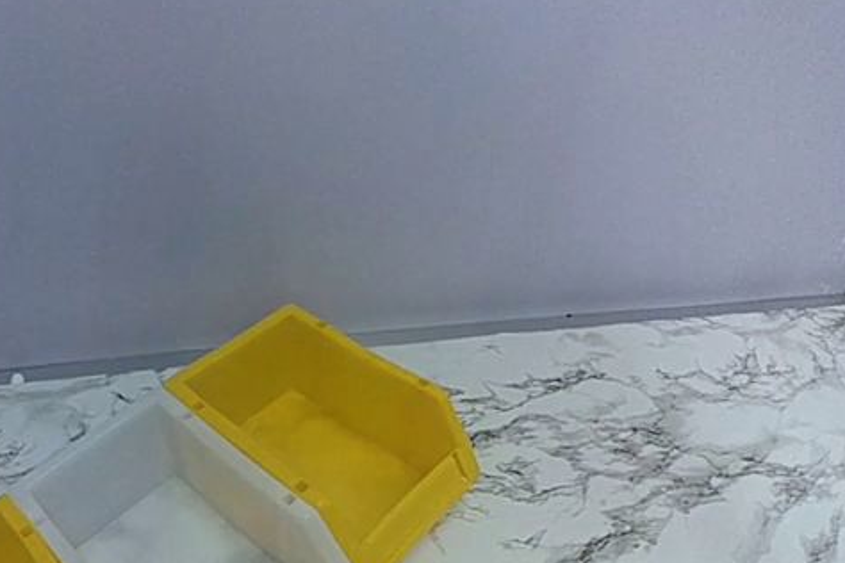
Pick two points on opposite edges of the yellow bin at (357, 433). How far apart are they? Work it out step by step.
Real size ≈ 18.2 cm
Opposite edges: (246, 331), (437, 520)
Size in the image = √((437 − 246)² + (520 − 331)²) = 269 px
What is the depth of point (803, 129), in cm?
48.7
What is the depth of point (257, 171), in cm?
43.4
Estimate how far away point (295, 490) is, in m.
0.322
